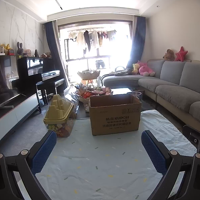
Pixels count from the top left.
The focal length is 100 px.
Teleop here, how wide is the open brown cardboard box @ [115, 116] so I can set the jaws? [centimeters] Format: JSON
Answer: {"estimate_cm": 23.1}
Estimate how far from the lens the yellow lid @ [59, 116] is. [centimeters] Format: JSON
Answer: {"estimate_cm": 44.5}
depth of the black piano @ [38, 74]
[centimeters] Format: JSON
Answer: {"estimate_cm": 152.2}
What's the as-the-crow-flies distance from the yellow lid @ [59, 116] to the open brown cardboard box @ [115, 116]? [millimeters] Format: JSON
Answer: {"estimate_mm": 253}
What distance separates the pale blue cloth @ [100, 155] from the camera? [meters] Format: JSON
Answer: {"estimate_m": 0.359}
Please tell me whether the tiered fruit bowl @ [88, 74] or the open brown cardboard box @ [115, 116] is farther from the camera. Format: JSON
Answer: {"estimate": "tiered fruit bowl"}
